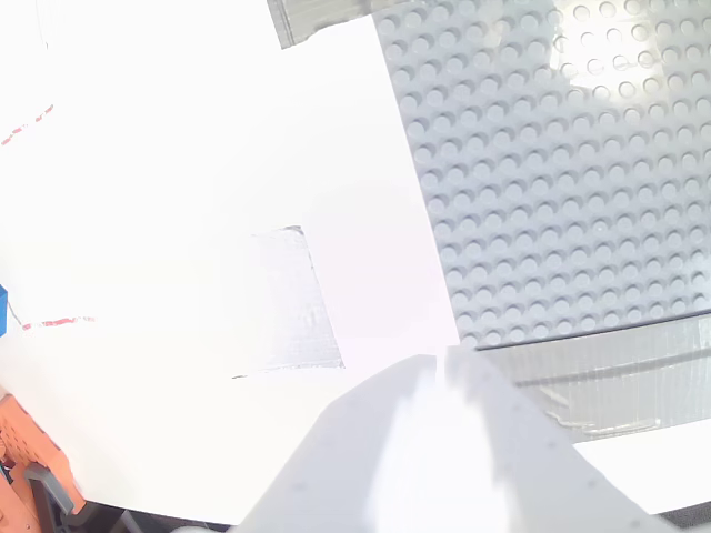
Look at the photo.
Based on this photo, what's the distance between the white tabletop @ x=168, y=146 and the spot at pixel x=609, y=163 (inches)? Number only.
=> 5.8
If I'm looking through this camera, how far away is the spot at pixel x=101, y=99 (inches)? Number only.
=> 7.9
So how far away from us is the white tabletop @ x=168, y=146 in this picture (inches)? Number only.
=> 8.0
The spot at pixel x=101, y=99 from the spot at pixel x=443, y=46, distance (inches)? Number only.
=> 5.1
